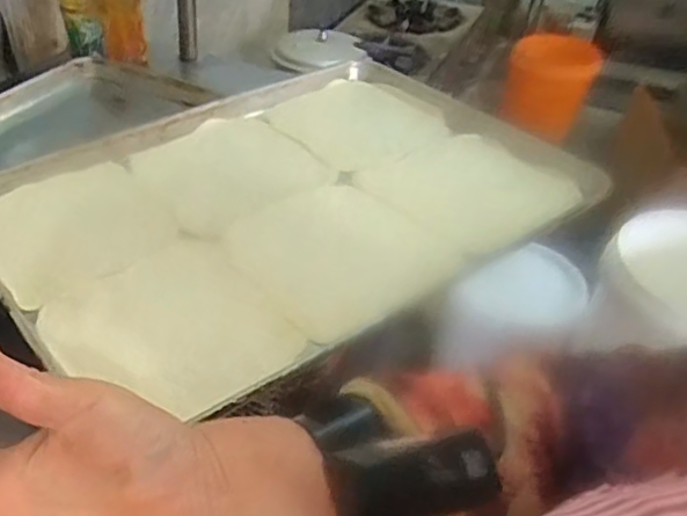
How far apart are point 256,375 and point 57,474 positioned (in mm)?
277

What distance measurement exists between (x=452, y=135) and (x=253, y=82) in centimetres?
63.1

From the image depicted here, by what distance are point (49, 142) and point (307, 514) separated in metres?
0.79

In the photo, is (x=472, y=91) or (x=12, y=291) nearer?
(x=12, y=291)

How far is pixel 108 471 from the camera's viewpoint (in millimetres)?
261

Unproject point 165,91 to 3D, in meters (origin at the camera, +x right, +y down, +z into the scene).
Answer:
(-0.256, -0.239, 0.947)

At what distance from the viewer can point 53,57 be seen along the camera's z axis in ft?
4.51

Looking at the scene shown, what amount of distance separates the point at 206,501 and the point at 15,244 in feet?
1.43

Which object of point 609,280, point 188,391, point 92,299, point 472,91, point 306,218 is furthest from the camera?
point 472,91

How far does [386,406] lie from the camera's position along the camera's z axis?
31.7cm

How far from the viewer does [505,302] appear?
125.7 cm

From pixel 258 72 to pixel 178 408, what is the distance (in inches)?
39.10

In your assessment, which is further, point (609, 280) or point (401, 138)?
point (609, 280)

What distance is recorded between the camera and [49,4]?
49.28 inches

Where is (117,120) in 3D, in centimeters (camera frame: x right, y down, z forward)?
(-32.8, -20.0, 94.8)

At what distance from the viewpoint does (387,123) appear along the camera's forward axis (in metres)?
0.88

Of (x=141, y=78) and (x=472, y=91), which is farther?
(x=472, y=91)

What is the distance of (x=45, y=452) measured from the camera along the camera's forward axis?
10.05 inches

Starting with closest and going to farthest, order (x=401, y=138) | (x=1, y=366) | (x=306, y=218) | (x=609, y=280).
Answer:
(x=1, y=366) → (x=306, y=218) → (x=401, y=138) → (x=609, y=280)

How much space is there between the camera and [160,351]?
20.87 inches

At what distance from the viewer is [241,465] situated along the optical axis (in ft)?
0.92

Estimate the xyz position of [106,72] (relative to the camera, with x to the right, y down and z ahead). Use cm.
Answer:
(-35.6, -27.8, 98.0)

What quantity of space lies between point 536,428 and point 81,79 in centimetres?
86.3
